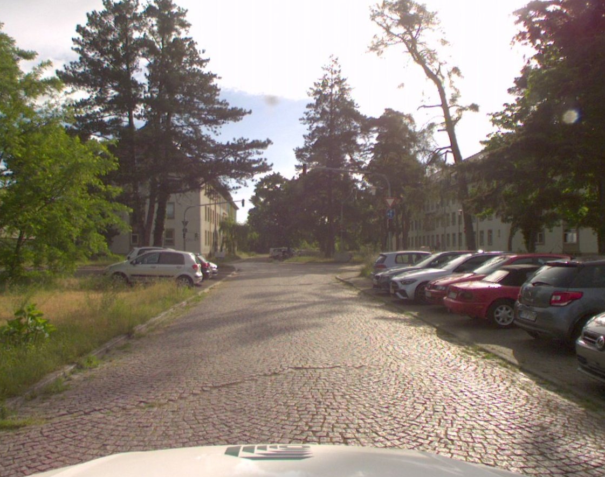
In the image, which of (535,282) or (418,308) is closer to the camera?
(535,282)

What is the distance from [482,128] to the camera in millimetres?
38036

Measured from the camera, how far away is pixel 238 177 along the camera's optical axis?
4154 centimetres

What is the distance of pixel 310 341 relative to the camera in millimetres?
8817

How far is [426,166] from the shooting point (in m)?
38.6

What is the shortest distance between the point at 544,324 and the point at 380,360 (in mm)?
2700

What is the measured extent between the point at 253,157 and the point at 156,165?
25.9ft

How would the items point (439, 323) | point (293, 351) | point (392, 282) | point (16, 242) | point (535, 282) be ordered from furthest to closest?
point (16, 242)
point (392, 282)
point (439, 323)
point (535, 282)
point (293, 351)

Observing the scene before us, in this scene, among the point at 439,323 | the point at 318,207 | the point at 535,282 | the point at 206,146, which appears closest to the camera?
the point at 535,282

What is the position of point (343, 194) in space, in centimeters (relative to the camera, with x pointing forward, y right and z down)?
(6373, 468, -523)

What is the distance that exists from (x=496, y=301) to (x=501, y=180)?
438 inches

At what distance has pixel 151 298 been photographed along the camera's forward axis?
44.7 ft

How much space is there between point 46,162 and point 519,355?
15210 millimetres

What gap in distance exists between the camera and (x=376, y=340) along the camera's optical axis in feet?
29.8

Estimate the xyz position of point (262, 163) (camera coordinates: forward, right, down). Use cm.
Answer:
(3866, -309, -548)

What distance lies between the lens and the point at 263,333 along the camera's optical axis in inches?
366

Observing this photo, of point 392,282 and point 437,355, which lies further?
point 392,282

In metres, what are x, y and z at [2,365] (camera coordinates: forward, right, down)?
(5.90, -3.57, 1.49)

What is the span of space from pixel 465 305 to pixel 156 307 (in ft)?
23.5

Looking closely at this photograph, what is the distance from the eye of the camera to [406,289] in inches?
598

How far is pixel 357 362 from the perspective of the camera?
287 inches

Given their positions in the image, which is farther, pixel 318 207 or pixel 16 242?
pixel 318 207

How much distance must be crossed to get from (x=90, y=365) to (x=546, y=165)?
19.0 metres
